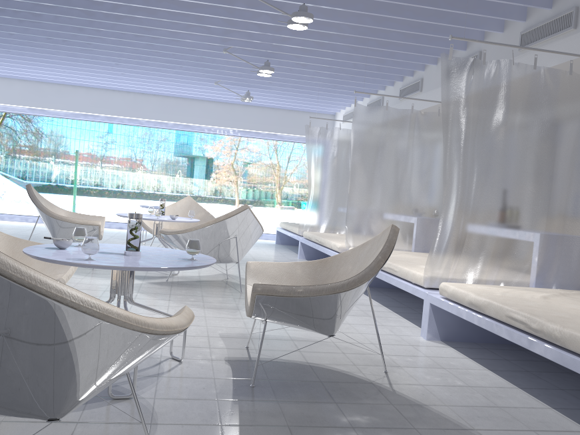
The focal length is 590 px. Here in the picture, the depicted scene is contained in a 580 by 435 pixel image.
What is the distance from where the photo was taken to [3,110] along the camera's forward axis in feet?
33.5

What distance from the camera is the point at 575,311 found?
297 centimetres

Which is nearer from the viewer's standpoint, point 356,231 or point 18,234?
point 356,231

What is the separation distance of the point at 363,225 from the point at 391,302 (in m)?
1.10

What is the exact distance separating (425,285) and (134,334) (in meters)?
2.77

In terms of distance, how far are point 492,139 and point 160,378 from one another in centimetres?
260

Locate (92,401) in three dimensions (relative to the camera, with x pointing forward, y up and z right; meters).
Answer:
(2.27, -0.71, -0.76)

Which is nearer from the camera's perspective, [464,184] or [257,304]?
[257,304]

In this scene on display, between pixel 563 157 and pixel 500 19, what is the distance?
1.77 metres

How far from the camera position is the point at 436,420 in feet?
7.84

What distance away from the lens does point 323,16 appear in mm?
5272

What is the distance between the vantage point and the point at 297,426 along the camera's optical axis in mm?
2208

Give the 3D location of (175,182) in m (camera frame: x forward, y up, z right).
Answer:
(12.38, 0.73, -2.40)

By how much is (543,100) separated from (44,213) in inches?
168

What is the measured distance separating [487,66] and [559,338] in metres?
2.05

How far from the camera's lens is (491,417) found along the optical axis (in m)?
2.49

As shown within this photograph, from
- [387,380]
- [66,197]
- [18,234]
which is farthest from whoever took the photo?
[66,197]

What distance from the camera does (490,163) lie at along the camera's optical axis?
12.8 feet

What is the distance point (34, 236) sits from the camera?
26.7 ft

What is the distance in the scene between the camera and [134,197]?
12257 millimetres

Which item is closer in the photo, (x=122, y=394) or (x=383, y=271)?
(x=122, y=394)

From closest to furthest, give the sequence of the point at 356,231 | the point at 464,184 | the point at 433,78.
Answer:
the point at 464,184, the point at 356,231, the point at 433,78

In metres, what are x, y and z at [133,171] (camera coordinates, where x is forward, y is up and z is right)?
(12.22, 0.94, -3.24)
